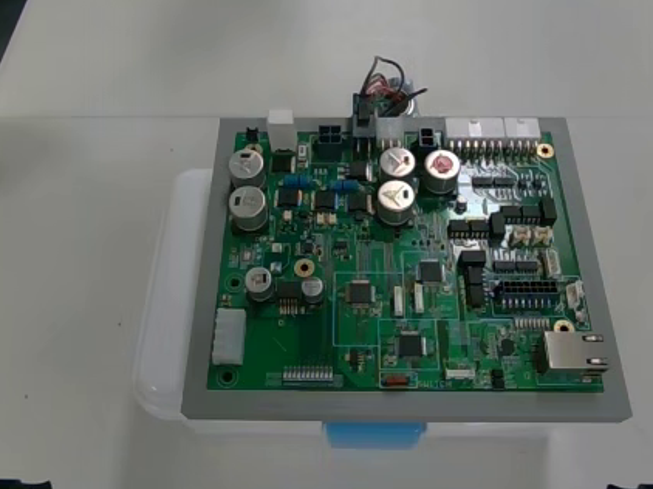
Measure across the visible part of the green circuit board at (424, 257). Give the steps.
Actual size ≈ 16.8 cm
Endpoints: (222, 257), (576, 257)
Size in pixels = 576 - 222 = 354 px
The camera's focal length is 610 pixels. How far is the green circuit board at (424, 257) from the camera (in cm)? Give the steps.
Distance from the camera = focal length * actual size / size in pixels = 610 * 16.8 / 354 = 28.9 cm
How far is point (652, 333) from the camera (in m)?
0.419
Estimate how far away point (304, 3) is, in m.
0.600
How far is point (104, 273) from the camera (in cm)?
44.6
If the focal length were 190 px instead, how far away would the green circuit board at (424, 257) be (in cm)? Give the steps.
Distance from the camera = focal length * actual size / size in pixels = 190 * 16.8 / 354 = 9.0 cm
